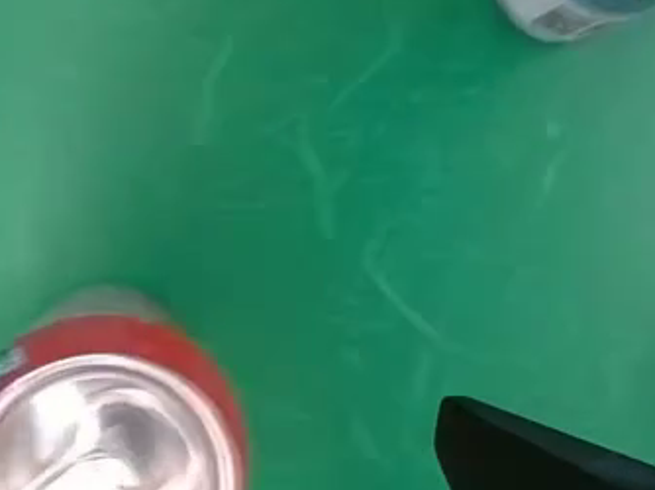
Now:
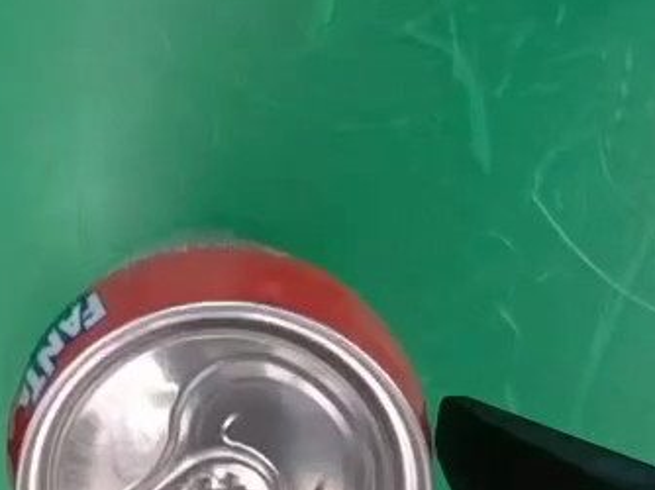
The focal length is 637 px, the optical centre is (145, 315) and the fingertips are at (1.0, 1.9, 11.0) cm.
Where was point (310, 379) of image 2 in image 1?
[165, 407]
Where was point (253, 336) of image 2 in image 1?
[130, 377]
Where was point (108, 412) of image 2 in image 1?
[25, 428]
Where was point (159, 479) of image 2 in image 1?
[58, 474]
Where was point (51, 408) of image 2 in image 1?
out of view
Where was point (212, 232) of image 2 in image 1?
[117, 287]
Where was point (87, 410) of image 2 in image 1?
[9, 427]
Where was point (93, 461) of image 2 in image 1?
[12, 462]
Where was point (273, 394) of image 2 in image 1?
[139, 416]
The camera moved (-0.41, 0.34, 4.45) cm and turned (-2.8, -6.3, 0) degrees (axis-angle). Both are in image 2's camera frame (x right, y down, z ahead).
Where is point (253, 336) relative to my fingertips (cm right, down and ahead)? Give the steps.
Match in image 1: (130, 377)
Lens distortion: small
Without the rotation = (130, 377) rotated by (2.8, 6.3, 0) degrees = (200, 346)
Disparity in x = 200 - 253 = -53 px
Pixels from centre = 200 - 145 = 55 px
Depth = (focal length * move right - pixels from centre * move ahead) / disparity = (637 * (-0.41) - 55 * 4.45) / (-53) = (-261.17 - 244.75) / (-53) = -505.92 / (-53) = 9.5 cm
Right of the camera = (x - centre x) * depth / focal length = (253 - 145) * 9.5 / 637 = 1.6 cm
Down from the camera = (y - centre y) * depth / focal length = (336 - 315) * 9.5 / 637 = 0.3 cm
From the fingertips = (right, down, depth) - fingertips = (1.6, 0.3, 9.5) - (1.0, 1.9, 11.0) = (0.6, -1.6, -1.5) cm
Would the fingertips close on that exact spot? no
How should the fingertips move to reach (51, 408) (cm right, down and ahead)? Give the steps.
Match in image 1: out of view, so can't triangulate
Depth ~ 10.5 cm
Right of the camera = (x - centre x) * depth / focal length = (51 - 145) * 10.5 / 637 = -1.5 cm
Down from the camera = (y - centre y) * depth / focal length = (408 - 315) * 10.5 / 637 = 1.5 cm
From the fingertips = (right, down, depth) - fingertips = (-1.5, 1.5, 10.5) - (1.0, 1.9, 11.0) = (-2.5, -0.4, -0.5) cm
Would the fingertips close on that exact spot? maybe
